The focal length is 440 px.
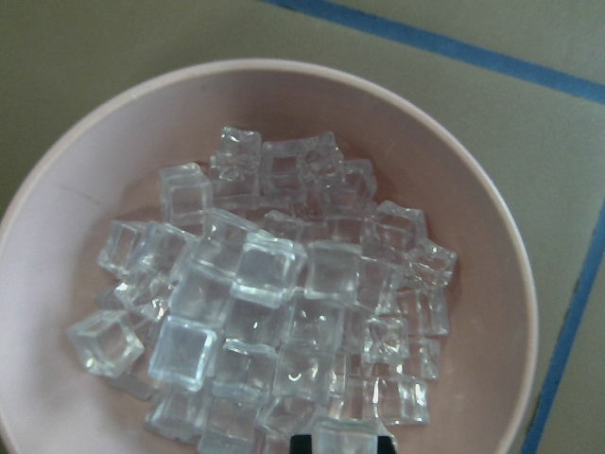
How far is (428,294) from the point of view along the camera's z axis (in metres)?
0.204

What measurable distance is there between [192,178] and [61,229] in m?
0.059

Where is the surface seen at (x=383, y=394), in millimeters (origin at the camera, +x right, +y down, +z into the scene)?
(38, 81, 209)

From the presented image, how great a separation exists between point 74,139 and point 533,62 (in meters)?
0.239

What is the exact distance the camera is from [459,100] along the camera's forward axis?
24.8 cm

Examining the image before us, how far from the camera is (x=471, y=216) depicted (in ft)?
0.563

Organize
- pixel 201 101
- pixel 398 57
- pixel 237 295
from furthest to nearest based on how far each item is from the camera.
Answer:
1. pixel 398 57
2. pixel 237 295
3. pixel 201 101

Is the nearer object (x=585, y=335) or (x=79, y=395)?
(x=79, y=395)

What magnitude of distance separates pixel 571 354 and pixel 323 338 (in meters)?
0.168

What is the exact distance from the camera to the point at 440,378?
20.8 cm

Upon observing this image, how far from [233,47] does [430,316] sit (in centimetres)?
17.5

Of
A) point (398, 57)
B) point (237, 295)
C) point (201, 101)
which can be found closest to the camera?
point (201, 101)

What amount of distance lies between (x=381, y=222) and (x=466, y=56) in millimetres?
114

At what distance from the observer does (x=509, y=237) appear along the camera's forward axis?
15.8 centimetres

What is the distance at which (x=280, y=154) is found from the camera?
0.664 feet

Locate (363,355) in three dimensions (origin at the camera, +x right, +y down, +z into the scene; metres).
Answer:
(0.028, 0.061, 0.204)

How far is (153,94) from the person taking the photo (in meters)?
0.149

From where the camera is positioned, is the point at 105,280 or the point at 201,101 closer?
the point at 201,101

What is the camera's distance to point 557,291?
260 millimetres

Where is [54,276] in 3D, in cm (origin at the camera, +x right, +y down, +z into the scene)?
(-10.5, 2.2, 18.5)

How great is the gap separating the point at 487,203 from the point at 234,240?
0.102m

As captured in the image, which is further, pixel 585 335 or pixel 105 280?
pixel 585 335

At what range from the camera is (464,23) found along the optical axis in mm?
244
